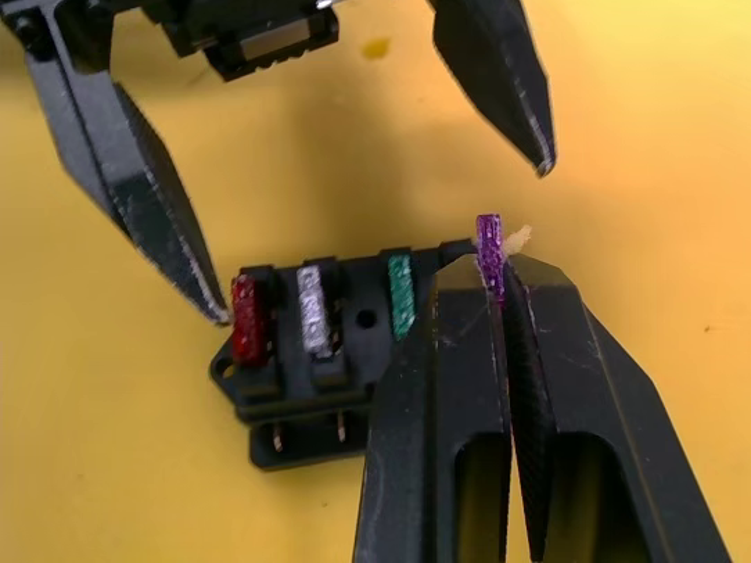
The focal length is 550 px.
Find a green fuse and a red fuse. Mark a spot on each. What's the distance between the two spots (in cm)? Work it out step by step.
Green fuse: pixel (398, 264), depth ≈ 13.9 cm
Red fuse: pixel (251, 319), depth ≈ 12.6 cm
Gap across the image ≈ 3.5 cm
Depth gap = 13.9 - 12.6 = 1.3 cm
Straight-line distance = √(gap across the image² + depth gap²) = √(3.5² + 1.3²) = 3.7 cm
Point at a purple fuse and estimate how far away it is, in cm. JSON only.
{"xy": [491, 258], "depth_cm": 9.1}
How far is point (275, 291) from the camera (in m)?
0.135
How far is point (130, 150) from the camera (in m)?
0.105
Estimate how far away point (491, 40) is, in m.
0.131
